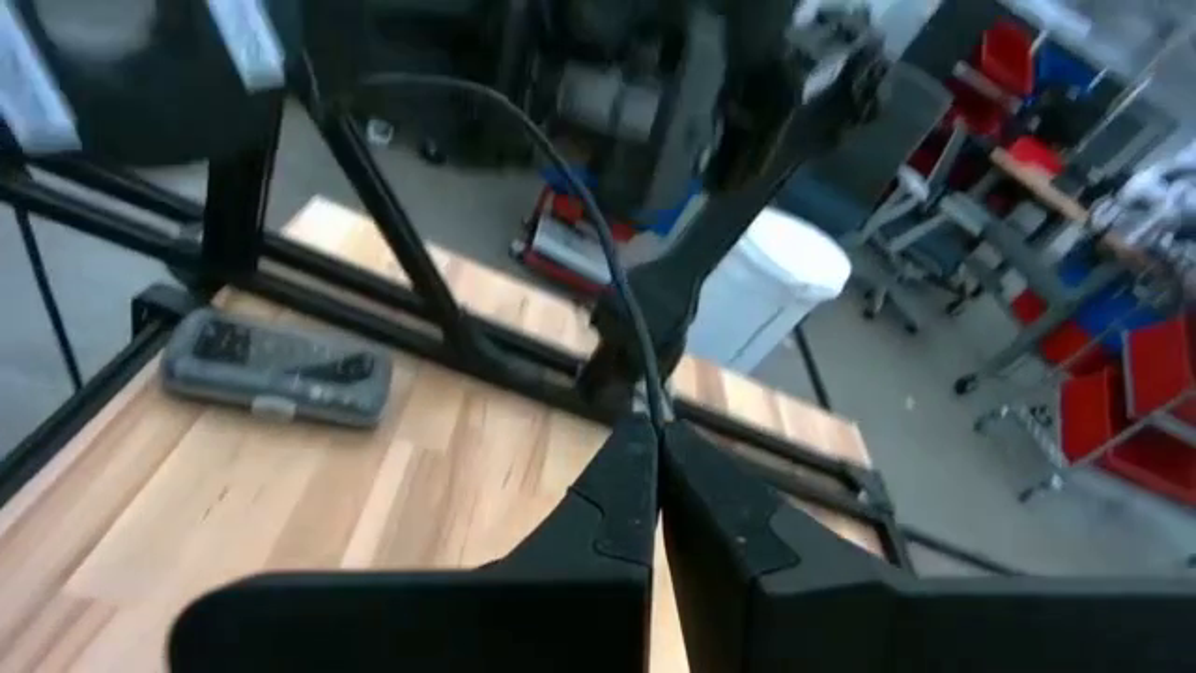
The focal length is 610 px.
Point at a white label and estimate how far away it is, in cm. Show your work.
Position in the image: (247, 30)
Opposite edges: (228, 51), (274, 30)
Size in pixels = √((274 − 228)² + (51 − 30)²) = 51 px
Actual size ≈ 1.1 cm
Distance = focal length × actual size / size in pixels = 610 × 1.1 / 51 = 13.2 cm
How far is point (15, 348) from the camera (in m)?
1.155
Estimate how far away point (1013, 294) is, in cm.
330.2
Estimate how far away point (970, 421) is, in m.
2.994
